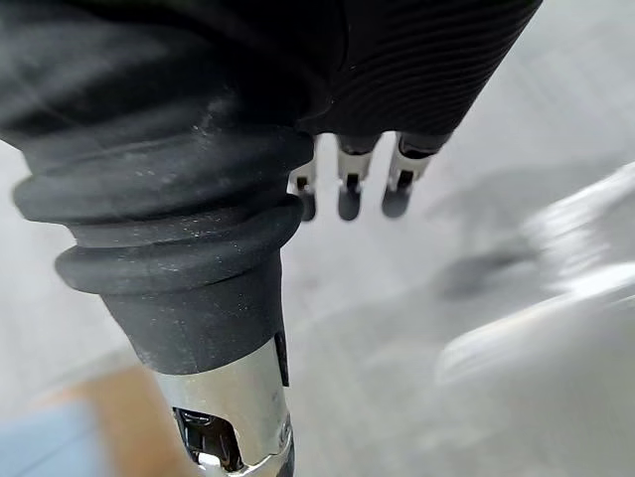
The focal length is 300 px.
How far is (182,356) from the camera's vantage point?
0.209ft

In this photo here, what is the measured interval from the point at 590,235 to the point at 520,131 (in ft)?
0.630

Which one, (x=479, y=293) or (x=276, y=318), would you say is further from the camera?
(x=479, y=293)

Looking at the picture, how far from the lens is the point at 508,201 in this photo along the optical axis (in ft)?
1.656

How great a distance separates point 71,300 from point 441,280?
1006mm

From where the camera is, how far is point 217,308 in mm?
62

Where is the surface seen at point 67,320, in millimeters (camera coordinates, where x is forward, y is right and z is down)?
(866, -747, 245)

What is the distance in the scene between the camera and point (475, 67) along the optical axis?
0.075 metres

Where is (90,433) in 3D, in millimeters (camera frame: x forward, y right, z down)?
(581, -463, 399)

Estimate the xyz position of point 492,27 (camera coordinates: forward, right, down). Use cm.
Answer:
(6.6, 3.7, -4.5)

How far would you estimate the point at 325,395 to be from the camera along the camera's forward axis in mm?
596

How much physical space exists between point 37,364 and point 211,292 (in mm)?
1296

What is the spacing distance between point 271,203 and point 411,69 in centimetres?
4.6

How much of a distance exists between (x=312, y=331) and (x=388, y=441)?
24.4 centimetres

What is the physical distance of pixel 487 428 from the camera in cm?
49.8

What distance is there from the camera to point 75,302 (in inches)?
33.56

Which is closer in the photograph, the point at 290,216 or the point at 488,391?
the point at 290,216

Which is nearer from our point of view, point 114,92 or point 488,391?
point 114,92

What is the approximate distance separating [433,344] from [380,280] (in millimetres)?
143

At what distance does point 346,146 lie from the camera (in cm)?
12.2

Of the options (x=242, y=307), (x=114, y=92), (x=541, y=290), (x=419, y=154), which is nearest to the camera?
(x=114, y=92)

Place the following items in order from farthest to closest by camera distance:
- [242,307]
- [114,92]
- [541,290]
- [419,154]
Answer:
[541,290] > [419,154] > [242,307] > [114,92]

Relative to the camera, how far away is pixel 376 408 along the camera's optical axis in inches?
22.10
